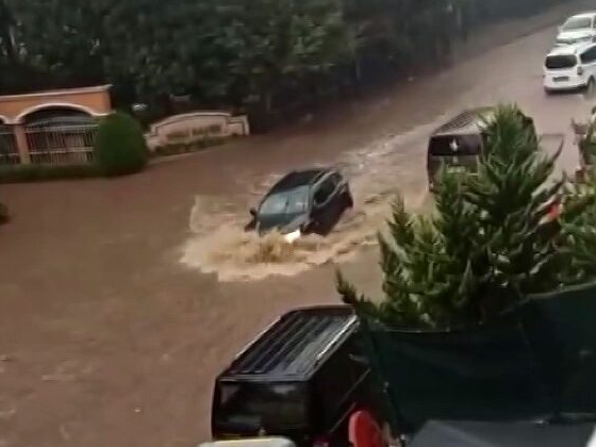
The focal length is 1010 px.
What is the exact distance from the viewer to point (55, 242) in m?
18.1

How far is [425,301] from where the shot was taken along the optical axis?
21.2 ft

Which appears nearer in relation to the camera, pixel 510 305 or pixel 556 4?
pixel 510 305

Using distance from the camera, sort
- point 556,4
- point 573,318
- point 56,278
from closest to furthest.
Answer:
point 573,318
point 56,278
point 556,4

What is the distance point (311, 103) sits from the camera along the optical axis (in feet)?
86.8

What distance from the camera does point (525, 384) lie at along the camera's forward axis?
19.8ft

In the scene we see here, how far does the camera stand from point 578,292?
224 inches

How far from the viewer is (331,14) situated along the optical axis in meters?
24.1

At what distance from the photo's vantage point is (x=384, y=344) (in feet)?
21.0

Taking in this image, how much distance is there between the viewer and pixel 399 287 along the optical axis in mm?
6594

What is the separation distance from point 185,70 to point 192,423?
48.1 feet

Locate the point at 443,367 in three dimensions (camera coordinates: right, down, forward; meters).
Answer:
(0.90, 0.90, 6.25)

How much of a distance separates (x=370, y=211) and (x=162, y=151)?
26.4ft

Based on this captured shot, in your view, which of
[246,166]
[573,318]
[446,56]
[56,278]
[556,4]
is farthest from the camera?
[556,4]

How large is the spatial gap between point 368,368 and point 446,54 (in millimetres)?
25804

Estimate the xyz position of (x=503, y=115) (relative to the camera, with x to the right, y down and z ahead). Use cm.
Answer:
(134, -70, 654)

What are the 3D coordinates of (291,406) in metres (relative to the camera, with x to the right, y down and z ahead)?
(-0.05, 1.43, 7.88)

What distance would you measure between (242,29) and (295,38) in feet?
4.13

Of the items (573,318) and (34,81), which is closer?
(573,318)

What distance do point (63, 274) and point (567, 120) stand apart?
11.2 meters

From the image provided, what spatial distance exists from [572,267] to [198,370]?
6.40m

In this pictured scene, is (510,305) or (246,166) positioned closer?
(510,305)

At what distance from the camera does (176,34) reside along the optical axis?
23719 mm
